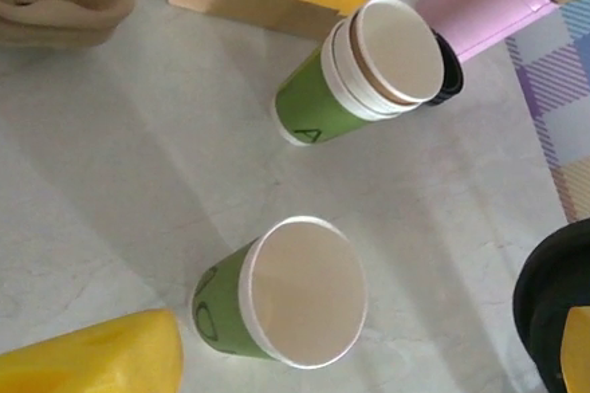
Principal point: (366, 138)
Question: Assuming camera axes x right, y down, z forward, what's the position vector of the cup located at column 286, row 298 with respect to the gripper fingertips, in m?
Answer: (-0.052, 0.067, 0.245)

